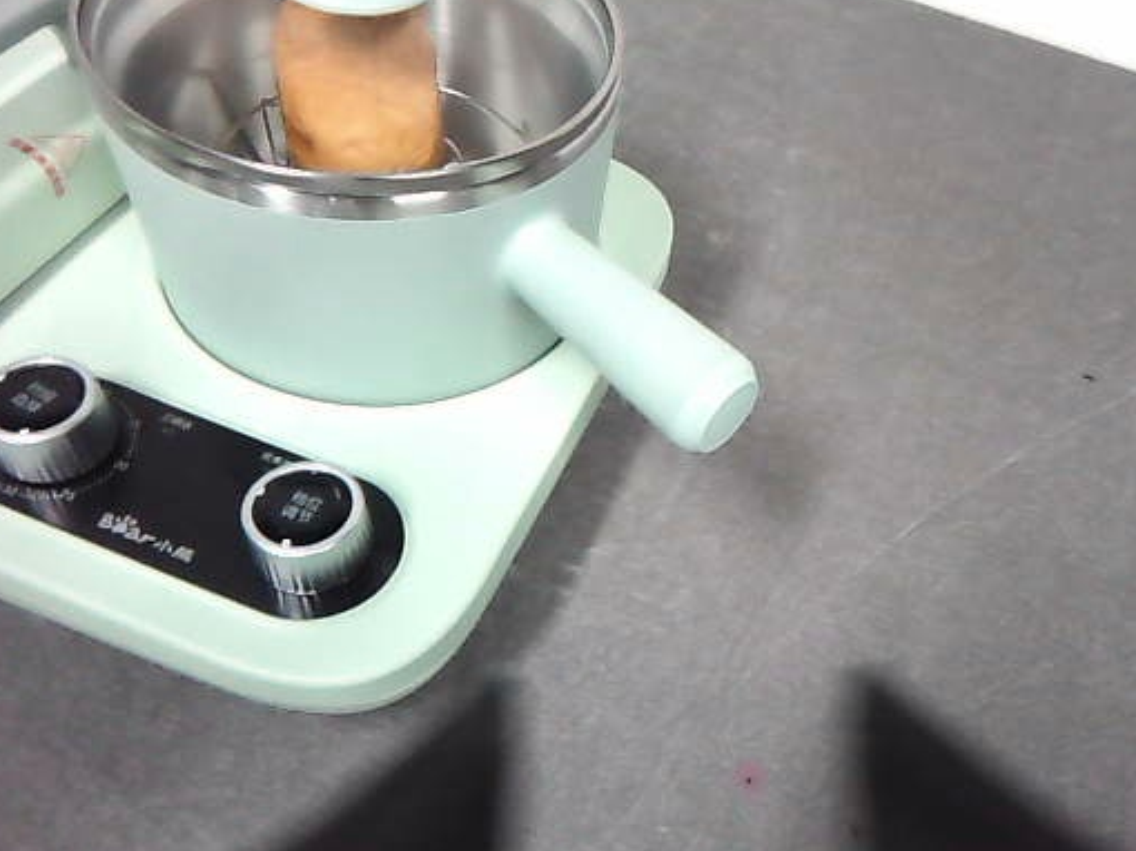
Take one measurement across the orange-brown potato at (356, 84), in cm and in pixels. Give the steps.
Physical size ~ 4.6 cm
Edge pixels: (282, 91), (435, 78)
Apparent size = sqrt((435 - 282)**2 + (91 - 78)**2) = 154 px
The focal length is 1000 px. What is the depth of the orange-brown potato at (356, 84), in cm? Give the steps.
Depth = focal length * physical size / apparent size = 1000 * 4.6 / 154 = 29.9 cm
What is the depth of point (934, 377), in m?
0.46
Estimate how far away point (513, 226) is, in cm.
29.2
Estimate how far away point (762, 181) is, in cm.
52.2
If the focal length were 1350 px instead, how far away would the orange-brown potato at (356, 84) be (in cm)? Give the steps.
Depth = focal length * physical size / apparent size = 1350 * 4.6 / 154 = 40.3 cm
